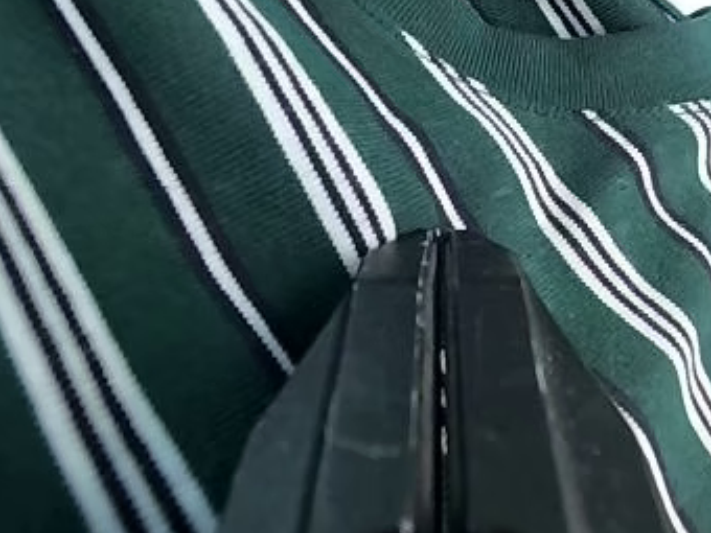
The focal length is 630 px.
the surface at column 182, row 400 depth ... 3 inches
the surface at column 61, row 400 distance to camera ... 3 inches
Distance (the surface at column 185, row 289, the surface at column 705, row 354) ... 4 inches
